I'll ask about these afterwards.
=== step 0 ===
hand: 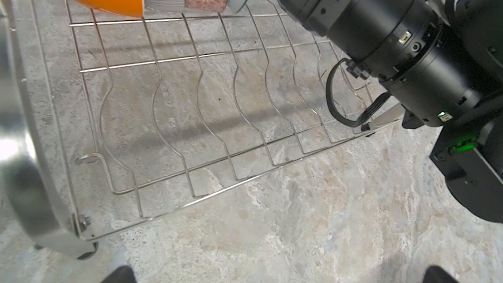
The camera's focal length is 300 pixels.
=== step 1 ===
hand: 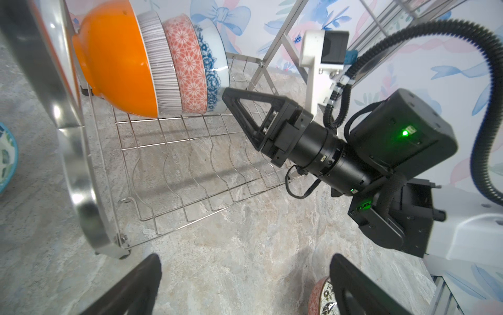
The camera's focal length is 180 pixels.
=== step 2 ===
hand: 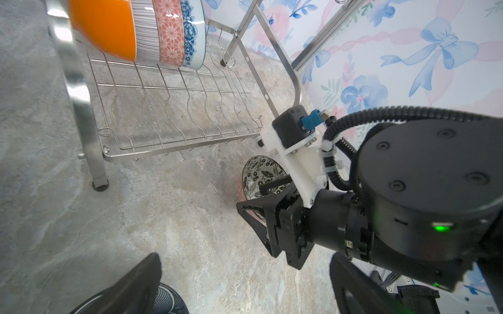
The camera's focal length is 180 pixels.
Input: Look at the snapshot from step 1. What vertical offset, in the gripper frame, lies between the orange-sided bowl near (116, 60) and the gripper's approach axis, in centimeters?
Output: 9.3 centimetres up
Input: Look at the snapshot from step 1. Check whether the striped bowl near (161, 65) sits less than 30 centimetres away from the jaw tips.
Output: Yes
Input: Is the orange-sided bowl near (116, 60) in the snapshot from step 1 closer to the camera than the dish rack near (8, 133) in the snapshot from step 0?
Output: No
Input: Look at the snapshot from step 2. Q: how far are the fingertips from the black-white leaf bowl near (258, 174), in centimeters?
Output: About 25.6 centimetres
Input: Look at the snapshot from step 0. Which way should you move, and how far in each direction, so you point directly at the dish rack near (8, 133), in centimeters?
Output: 9.2 centimetres left, 3.6 centimetres up
